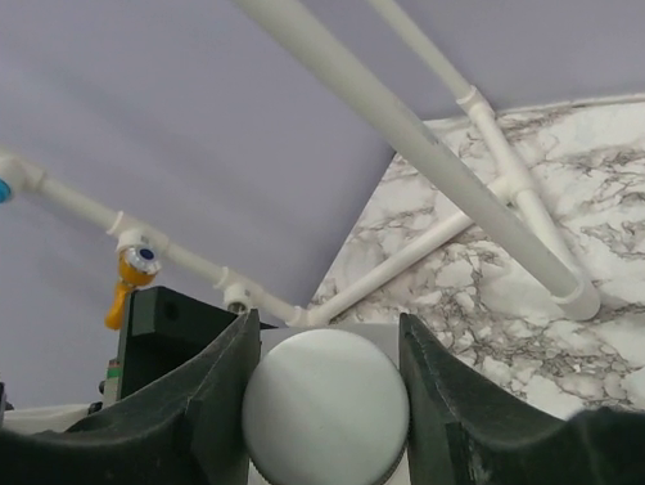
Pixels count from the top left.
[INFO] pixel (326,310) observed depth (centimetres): 73.6
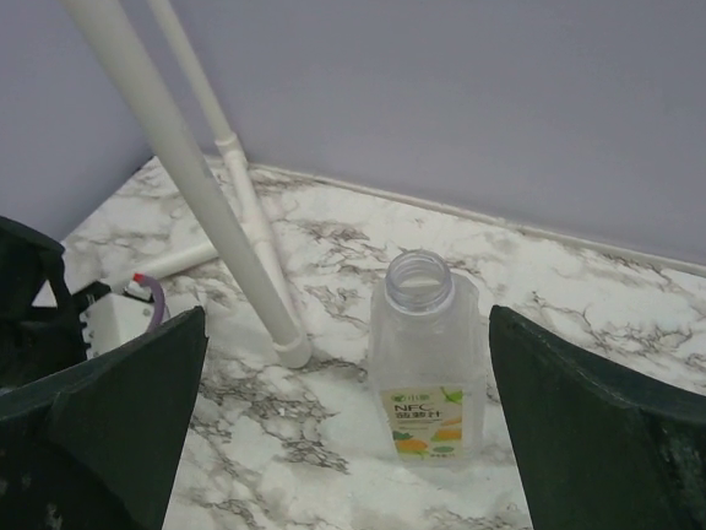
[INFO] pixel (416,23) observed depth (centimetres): 45.7
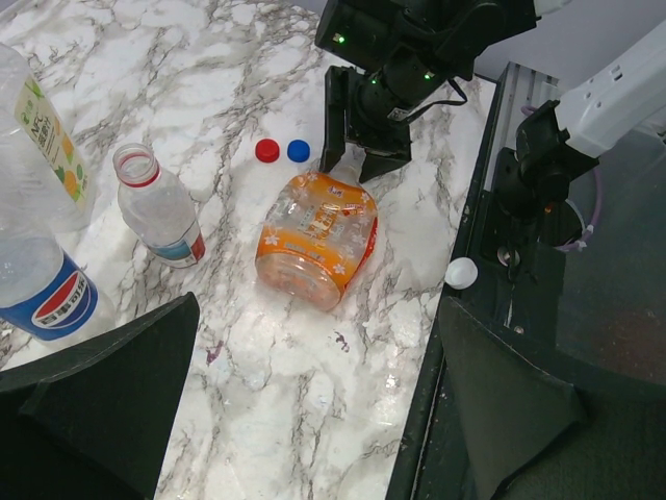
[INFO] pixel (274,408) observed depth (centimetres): 40.2
